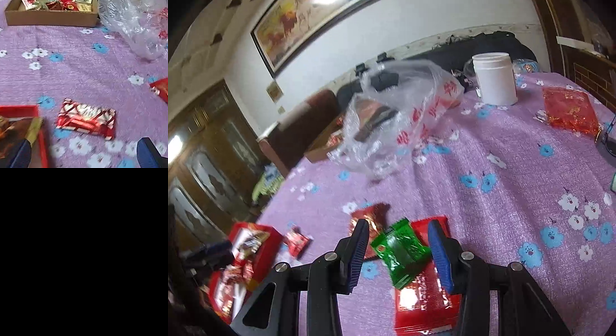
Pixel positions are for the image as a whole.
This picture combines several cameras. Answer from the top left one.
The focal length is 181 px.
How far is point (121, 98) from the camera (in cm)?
26.0
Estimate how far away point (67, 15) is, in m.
0.349
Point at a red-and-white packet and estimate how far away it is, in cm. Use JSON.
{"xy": [86, 118], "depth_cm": 21.7}
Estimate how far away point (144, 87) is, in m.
0.278
